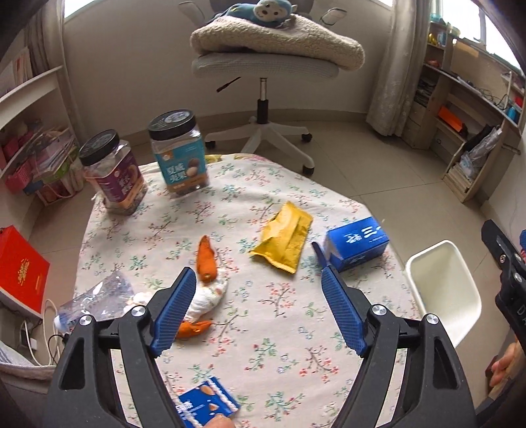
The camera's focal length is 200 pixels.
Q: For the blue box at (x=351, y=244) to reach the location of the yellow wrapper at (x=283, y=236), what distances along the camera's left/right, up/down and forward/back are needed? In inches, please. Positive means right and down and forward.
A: -4.1, -0.4, 1.4
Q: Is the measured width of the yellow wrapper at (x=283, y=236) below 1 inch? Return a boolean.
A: false
